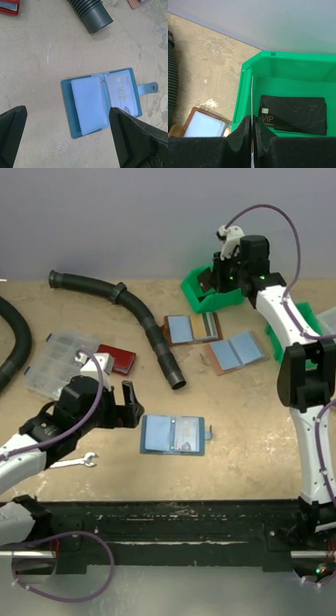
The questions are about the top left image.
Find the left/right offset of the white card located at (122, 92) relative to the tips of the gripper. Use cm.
Measured sideways from the fingers, the position of the white card located at (122, 92) is 10.1 cm to the right.
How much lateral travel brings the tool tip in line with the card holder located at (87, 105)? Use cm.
Seen from the wrist camera, the card holder located at (87, 105) is offset from the fingertips by 2.9 cm to the right.
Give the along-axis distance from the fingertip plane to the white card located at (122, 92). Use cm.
The axial distance from the jaws to the white card located at (122, 92) is 10.6 cm.
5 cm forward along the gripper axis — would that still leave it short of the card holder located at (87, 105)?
yes
